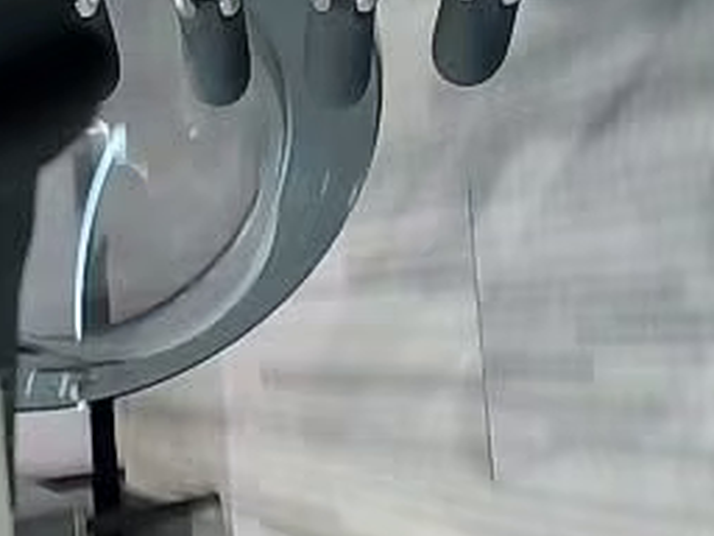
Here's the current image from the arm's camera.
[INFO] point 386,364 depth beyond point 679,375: 274 millimeters
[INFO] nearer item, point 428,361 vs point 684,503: point 684,503
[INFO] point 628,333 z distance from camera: 752 millimeters
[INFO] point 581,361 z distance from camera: 788 millimeters
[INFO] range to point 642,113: 743 millimeters
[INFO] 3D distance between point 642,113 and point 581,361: 213 millimeters
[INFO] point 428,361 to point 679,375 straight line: 281 millimeters
